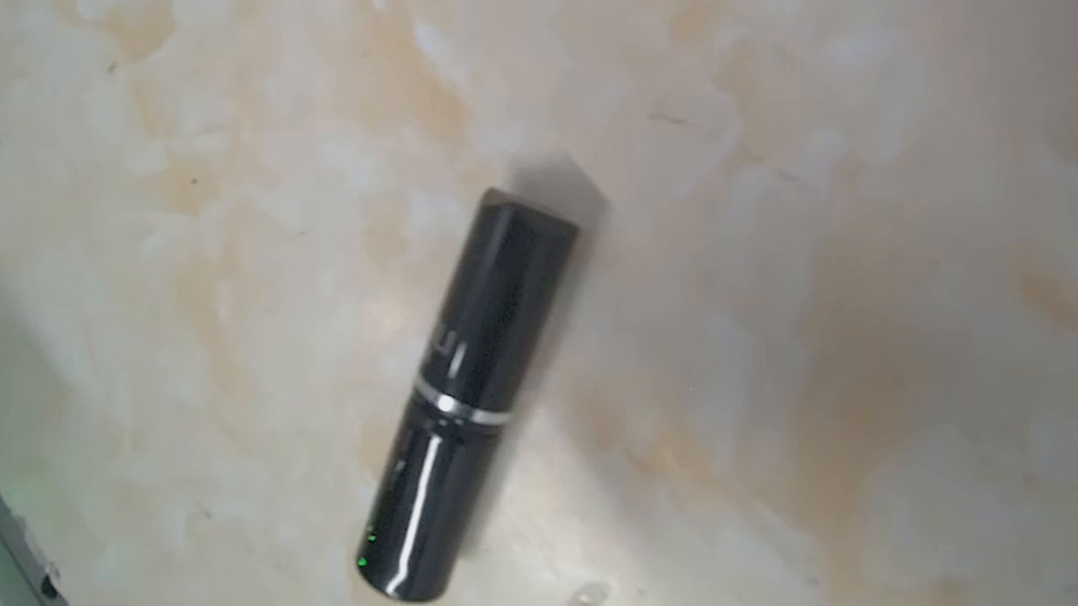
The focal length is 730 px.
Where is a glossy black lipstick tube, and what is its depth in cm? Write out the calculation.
Location: (510, 265)
Edges: (388, 595), (532, 207)
Size in the image = √((532 − 388)² + (595 − 207)²) = 414 px
True size ≈ 7.6 cm
Distance = focal length × true size / size in the image = 730 × 7.6 / 414 = 13.4 cm
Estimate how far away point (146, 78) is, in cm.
17.0
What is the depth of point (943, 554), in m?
0.13
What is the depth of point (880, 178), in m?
0.13
